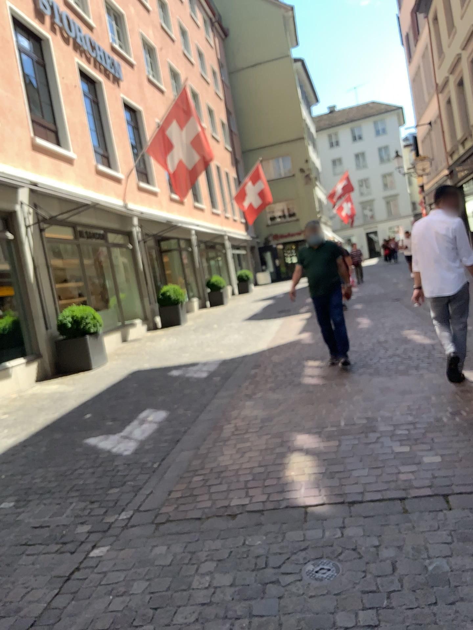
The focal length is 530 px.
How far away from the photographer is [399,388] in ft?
15.1

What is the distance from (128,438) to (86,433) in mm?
582

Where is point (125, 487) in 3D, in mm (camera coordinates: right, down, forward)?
(-740, 1153, 3533)

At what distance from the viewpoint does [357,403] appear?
442cm

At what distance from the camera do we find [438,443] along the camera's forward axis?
3336 millimetres

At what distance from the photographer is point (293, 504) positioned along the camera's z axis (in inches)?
113

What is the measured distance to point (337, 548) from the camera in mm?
2352

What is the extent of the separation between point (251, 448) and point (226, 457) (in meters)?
0.21

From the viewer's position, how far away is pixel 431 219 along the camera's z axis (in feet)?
14.9

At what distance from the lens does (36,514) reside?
3346 mm

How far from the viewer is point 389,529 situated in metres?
2.44

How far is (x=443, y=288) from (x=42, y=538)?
3504 millimetres

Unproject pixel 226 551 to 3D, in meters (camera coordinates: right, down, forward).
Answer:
(-0.05, 1.12, 2.50)

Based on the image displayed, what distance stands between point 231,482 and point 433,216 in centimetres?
279

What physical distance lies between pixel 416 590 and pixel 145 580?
1.16m

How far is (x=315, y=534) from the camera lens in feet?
8.25

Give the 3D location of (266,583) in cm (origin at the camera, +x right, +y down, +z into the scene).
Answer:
(12, 111, 219)
